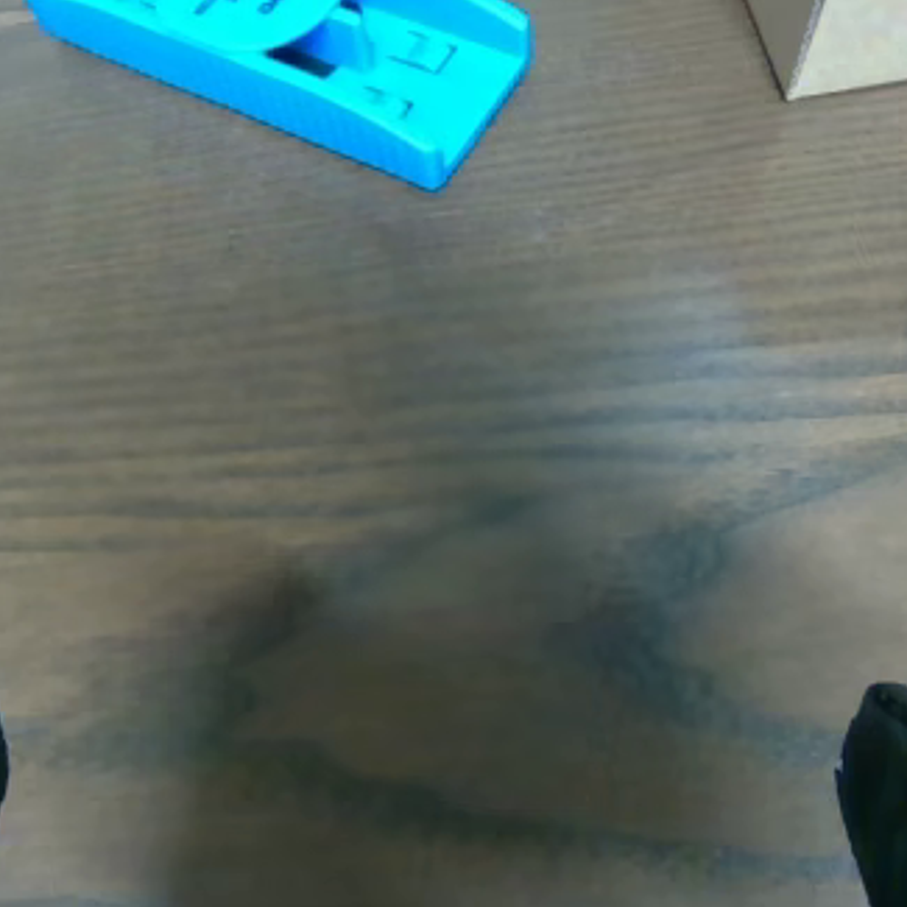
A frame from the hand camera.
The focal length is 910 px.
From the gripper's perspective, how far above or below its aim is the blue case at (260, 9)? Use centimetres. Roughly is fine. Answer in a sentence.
In the wrist view, the vertical jog that puts the tool tip in line with the blue case is 6 cm up.
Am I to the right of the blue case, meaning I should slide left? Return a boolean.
True
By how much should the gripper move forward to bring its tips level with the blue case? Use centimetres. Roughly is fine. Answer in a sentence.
The along-axis distance from the fingertips to the blue case works out to 19 cm.
